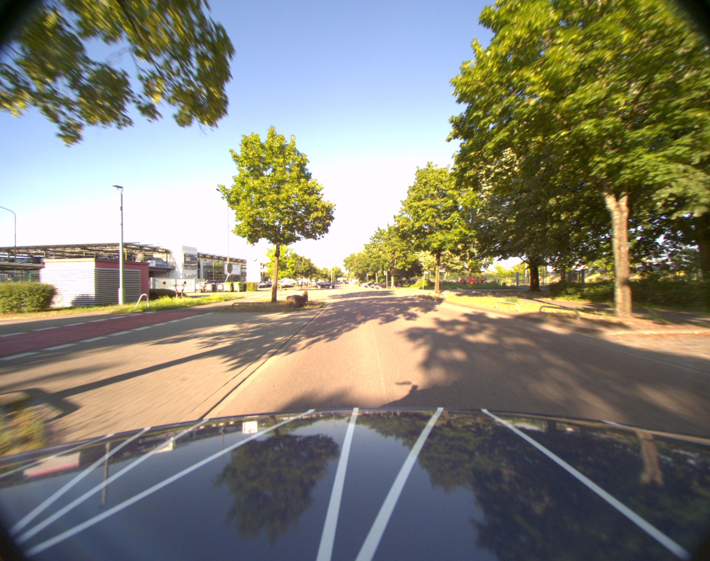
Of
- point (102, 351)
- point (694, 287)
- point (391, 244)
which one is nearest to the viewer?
point (102, 351)

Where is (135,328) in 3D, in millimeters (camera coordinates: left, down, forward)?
(7525, 1518, 8491)

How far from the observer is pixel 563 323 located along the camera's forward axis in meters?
7.89

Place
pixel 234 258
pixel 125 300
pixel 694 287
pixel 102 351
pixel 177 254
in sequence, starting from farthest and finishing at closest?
1. pixel 234 258
2. pixel 177 254
3. pixel 125 300
4. pixel 694 287
5. pixel 102 351

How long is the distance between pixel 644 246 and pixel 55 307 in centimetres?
3590

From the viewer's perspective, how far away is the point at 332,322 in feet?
33.3

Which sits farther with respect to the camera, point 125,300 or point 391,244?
point 391,244

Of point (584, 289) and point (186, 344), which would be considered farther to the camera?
point (584, 289)

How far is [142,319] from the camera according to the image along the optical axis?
10068 millimetres

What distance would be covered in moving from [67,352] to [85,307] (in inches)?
546

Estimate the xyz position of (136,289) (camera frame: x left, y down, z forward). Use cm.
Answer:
(1569, 42, 1780)

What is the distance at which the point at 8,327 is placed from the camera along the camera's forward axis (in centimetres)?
879

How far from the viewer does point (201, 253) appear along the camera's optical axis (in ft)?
196

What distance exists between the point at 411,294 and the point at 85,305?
87.2 feet

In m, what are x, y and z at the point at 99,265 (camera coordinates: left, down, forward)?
(16.09, -1.14, 15.62)

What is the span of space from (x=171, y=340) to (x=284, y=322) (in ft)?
12.6

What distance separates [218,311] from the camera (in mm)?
12459

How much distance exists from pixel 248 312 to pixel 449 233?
17402 mm

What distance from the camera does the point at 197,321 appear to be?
991 centimetres

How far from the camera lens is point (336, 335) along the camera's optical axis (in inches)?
302

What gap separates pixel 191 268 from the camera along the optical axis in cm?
5419

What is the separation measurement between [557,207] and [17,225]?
7397cm

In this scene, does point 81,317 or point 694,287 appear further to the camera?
point 81,317
